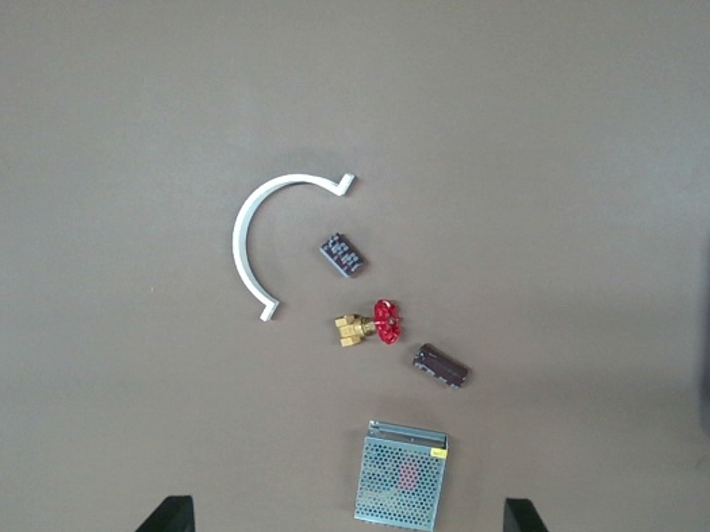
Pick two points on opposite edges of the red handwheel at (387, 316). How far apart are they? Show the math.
Physical size: about 5.0 cm
Edge pixels: (387, 300), (387, 343)
Size in the image = 343 - 300 = 43 px
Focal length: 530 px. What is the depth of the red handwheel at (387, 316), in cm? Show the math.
Distance = focal length * physical size / size in the image = 530 * 5.0 / 43 = 61.6 cm
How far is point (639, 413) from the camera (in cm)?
62.7
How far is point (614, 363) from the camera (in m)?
0.620
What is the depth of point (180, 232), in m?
0.643
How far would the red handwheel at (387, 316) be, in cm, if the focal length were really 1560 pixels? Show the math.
Distance = focal length * physical size / size in the image = 1560 * 5.0 / 43 = 181.4 cm
